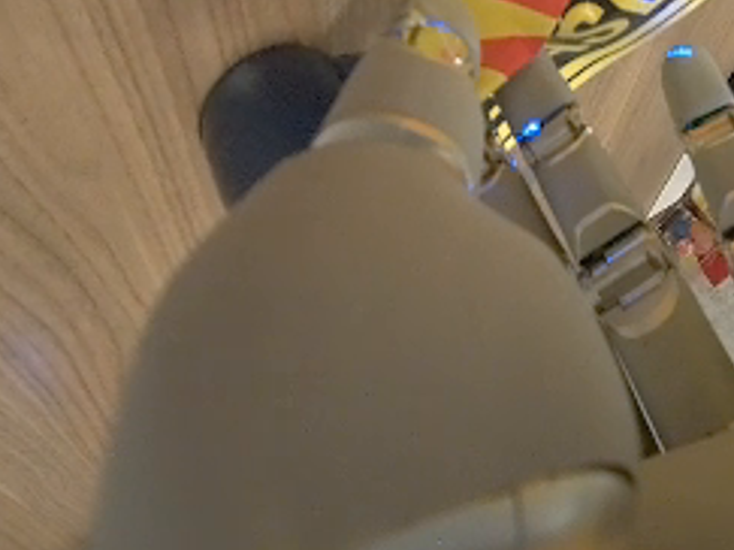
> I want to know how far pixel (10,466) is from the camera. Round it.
0.44 m
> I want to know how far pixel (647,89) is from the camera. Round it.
0.51 m
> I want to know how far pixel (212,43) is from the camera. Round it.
0.28 m
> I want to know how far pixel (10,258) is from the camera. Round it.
0.32 m
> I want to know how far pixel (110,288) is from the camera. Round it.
0.37 m
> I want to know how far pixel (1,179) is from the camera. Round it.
0.29 m
